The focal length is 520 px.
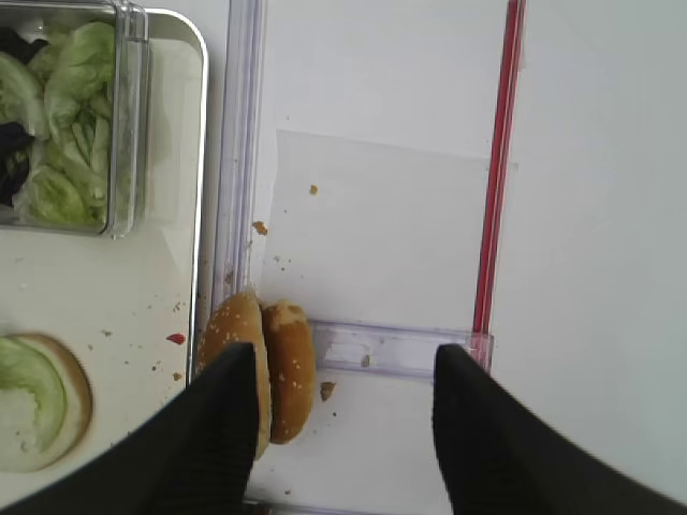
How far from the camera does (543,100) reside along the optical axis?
334 millimetres

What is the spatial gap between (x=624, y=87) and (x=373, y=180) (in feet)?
0.547

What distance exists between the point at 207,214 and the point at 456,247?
0.546ft

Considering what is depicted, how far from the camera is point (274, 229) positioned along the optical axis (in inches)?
13.74

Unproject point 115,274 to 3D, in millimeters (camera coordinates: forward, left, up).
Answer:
(355, 156, -22)

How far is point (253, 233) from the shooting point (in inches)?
13.78

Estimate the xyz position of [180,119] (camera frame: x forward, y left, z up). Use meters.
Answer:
(0.345, 0.109, 0.080)

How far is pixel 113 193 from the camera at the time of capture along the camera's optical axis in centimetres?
30.6

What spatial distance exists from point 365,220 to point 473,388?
0.255m

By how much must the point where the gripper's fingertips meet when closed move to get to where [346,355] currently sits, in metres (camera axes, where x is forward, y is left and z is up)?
(0.233, 0.000, -0.044)

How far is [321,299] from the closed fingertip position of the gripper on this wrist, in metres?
0.232

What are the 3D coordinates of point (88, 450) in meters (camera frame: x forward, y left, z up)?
(0.365, 0.178, -0.144)

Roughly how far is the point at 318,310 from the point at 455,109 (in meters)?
0.159

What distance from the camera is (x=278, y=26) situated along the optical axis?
13.34 inches

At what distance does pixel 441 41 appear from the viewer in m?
0.334

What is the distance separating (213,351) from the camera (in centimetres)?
27.3

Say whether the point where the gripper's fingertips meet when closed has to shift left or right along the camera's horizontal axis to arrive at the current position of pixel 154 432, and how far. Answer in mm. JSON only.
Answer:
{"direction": "left", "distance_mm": 29}

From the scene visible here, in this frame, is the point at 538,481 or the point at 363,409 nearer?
the point at 538,481

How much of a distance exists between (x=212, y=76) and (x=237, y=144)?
46mm

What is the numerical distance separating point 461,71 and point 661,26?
0.410 feet

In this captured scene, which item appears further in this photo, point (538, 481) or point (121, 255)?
point (121, 255)

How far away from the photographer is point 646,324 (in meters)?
0.341

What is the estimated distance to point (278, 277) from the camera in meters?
0.351

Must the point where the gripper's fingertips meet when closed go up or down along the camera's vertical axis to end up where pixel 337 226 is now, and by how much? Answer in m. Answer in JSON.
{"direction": "up", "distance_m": 0.043}

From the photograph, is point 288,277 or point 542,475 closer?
point 542,475
